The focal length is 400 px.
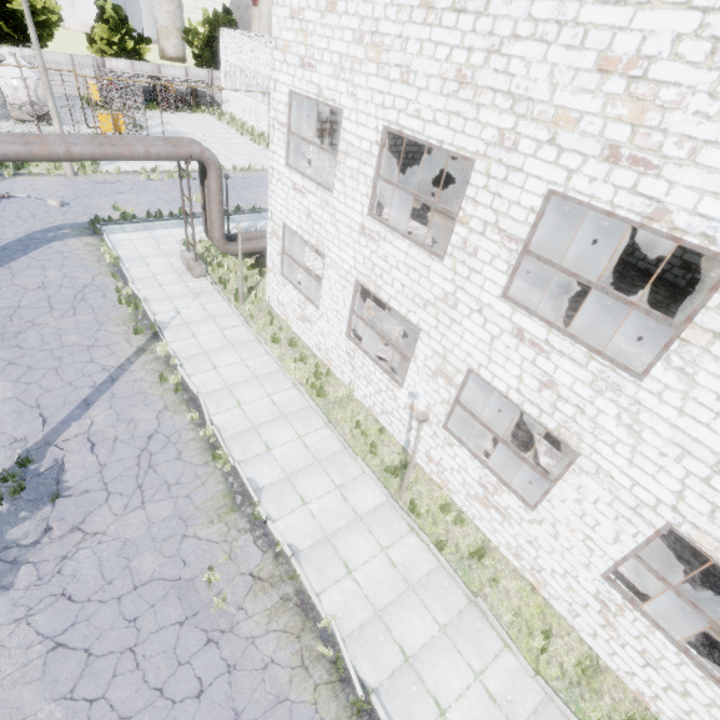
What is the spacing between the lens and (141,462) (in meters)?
10.3

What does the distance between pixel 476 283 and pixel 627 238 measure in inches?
368

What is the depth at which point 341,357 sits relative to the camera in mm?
13771

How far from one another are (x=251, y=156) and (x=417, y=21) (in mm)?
31416

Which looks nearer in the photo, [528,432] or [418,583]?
[418,583]

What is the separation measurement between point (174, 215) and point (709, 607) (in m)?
27.2

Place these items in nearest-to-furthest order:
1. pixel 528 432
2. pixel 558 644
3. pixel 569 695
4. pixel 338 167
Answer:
pixel 569 695 → pixel 558 644 → pixel 338 167 → pixel 528 432

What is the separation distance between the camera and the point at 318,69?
10759mm

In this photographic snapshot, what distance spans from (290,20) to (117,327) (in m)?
11.2

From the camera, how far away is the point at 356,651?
310 inches

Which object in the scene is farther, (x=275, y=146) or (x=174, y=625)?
(x=275, y=146)

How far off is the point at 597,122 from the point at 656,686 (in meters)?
10.3

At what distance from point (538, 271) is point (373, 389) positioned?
6.27 metres

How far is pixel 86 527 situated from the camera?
28.8 feet

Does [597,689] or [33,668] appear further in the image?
[597,689]

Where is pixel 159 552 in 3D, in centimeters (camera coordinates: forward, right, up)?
(864, -449, -429)

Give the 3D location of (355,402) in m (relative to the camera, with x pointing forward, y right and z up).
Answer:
(13.46, -0.20, -1.45)

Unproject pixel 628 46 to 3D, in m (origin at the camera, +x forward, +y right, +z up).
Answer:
(5.70, 3.65, 4.27)

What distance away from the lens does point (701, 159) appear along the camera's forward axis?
5413mm

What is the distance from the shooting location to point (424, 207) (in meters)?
15.9

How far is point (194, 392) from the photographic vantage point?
12496 mm

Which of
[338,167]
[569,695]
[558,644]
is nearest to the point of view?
[569,695]

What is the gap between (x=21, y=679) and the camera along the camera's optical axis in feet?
21.7
